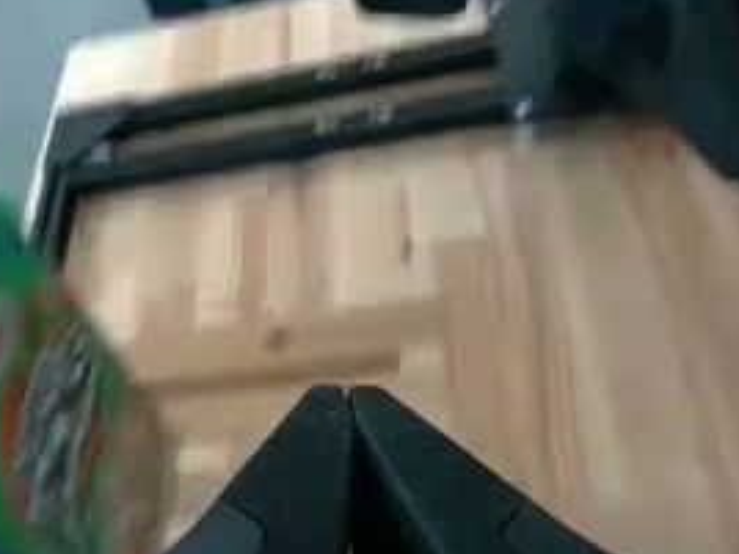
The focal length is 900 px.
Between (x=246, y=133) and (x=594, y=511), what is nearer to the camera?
(x=594, y=511)

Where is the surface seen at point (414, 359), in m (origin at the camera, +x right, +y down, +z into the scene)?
(0.013, 0.026, 0.283)

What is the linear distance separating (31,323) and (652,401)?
328 millimetres

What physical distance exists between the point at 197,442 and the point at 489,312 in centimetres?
24.6

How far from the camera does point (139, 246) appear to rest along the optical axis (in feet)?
1.874

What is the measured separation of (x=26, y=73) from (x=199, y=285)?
190.1cm

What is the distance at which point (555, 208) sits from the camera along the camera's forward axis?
0.524m

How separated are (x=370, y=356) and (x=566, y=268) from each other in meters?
0.238

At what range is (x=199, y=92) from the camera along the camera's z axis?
617mm

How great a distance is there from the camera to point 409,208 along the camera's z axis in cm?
54.6

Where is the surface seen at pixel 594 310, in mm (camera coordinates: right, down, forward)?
(115, 17, 480)

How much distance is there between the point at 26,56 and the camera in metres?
2.239

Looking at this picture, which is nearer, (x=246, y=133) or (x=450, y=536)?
(x=450, y=536)

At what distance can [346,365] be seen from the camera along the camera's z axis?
28.6 centimetres

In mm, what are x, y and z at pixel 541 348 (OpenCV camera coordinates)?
(87, 37, 472)

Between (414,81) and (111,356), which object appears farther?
(414,81)

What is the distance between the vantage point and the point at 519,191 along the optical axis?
538mm

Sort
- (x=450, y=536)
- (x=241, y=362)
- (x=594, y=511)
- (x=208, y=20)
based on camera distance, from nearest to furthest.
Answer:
(x=450, y=536)
(x=241, y=362)
(x=594, y=511)
(x=208, y=20)

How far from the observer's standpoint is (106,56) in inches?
26.91

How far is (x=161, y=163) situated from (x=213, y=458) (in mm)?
362

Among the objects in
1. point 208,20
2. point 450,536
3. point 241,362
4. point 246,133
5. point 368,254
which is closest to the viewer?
point 450,536

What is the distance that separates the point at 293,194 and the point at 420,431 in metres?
0.489

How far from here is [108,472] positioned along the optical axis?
225mm
